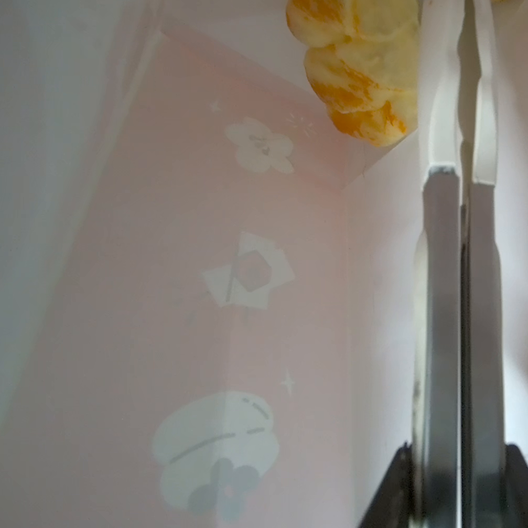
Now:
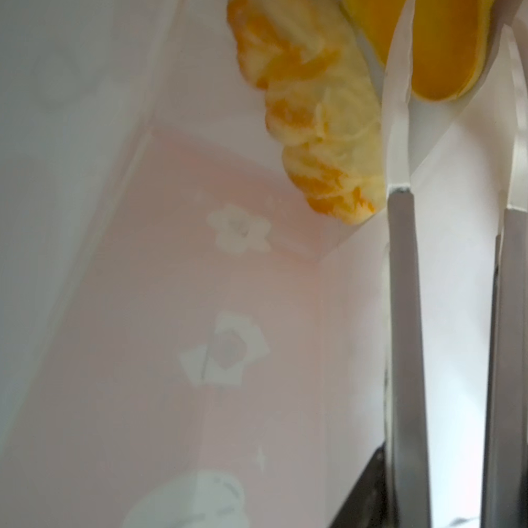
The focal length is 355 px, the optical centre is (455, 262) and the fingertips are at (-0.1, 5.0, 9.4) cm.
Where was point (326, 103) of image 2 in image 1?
out of view
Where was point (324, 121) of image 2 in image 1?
[354, 14]
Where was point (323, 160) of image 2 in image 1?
[352, 65]
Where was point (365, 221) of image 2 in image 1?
[394, 144]
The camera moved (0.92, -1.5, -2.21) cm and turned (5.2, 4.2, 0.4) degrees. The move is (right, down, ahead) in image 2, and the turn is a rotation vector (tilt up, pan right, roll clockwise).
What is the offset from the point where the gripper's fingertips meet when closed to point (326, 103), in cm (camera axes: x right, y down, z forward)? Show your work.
In image 1: out of view, so can't triangulate
Depth ≈ 19.6 cm
Right of the camera ≈ -7.2 cm
Down from the camera ≈ -8.3 cm
Offset = (right, down, depth) - fingertips = (-7.2, -8.3, 19.6) - (-0.1, 5.0, 9.4) = (-7.1, -13.3, 10.2) cm
Would the fingertips close on that exact spot? no
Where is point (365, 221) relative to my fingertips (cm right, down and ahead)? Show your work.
In image 1: (394, 144)
Lens distortion: small, but non-square pixels can throw off triangulation
Depth ≈ 24.4 cm
Right of the camera = (x - centre x) * depth / focal length = (365 - 455) * 24.4 / 355 = -6.2 cm
Down from the camera = (y - centre y) * depth / focal length = (221 - 262) * 24.4 / 355 = -2.8 cm
Offset = (right, down, depth) - fingertips = (-6.2, -2.8, 24.4) - (-0.1, 5.0, 9.4) = (-6.1, -7.8, 15.0) cm
Would the fingertips close on that exact spot? no
